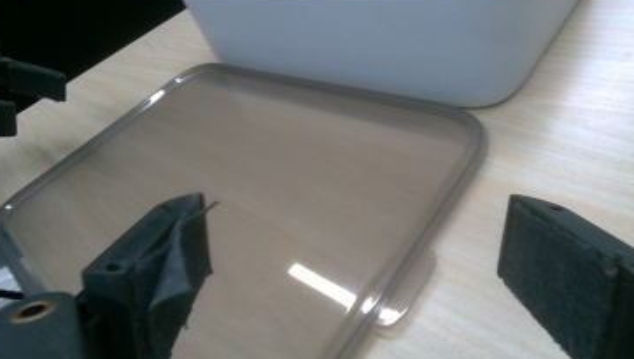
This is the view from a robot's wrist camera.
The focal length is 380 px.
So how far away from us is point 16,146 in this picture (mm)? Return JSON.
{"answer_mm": 393}
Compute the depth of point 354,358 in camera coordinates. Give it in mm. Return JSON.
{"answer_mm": 159}
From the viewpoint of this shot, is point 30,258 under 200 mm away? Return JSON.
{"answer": false}
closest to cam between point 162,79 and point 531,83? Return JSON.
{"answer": "point 531,83"}
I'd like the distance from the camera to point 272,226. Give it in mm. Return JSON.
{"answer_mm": 222}
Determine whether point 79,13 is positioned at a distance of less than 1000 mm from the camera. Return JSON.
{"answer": true}
